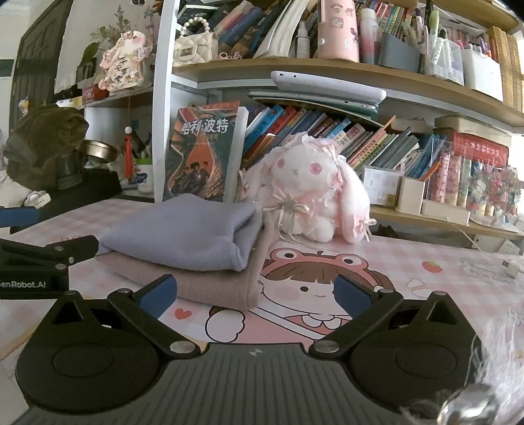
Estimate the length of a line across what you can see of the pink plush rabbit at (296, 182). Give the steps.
True span ~ 17.7 cm
Edge pixels: (274, 148), (332, 238)
Span in pixels = sqrt((332 - 274)**2 + (238 - 148)**2) = 107 px
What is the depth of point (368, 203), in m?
0.386
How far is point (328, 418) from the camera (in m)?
0.032
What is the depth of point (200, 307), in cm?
22.7
